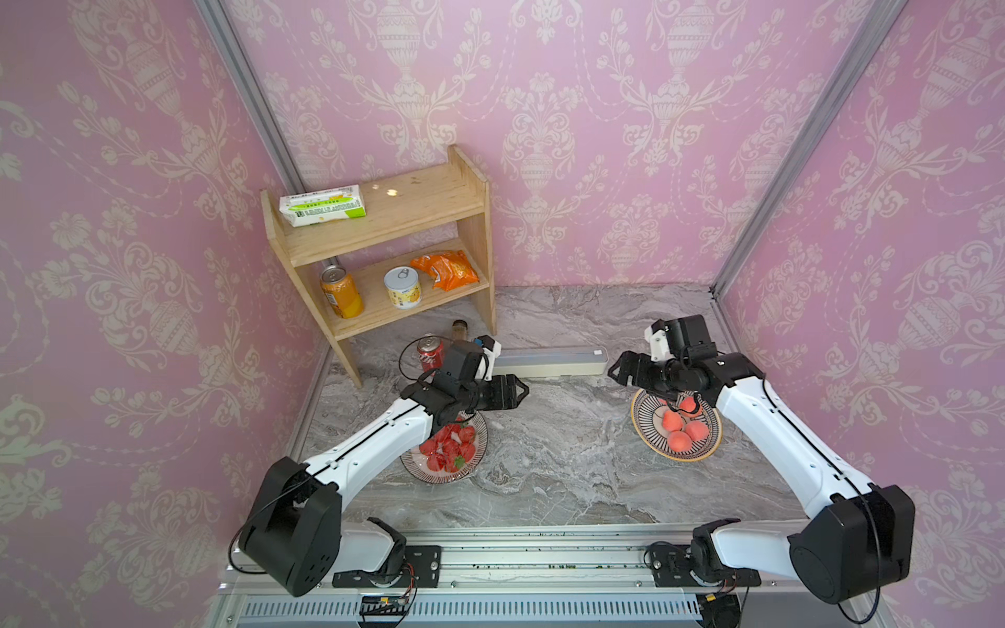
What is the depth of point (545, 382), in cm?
102.1
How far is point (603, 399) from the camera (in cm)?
98.7
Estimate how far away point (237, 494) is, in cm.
79.0
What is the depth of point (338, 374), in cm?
103.6
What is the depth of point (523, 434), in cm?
92.9
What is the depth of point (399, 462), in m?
0.891
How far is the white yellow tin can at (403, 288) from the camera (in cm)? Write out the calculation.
Edge pixels: (403, 266), (403, 309)
Physical span ≈ 9.7 cm
Span in pixels = 309 - 266 = 43 px
Focal length ≈ 390 px
Distance = focal length × physical span / span in pixels = 390 × 9.7 / 43 = 88.0 cm
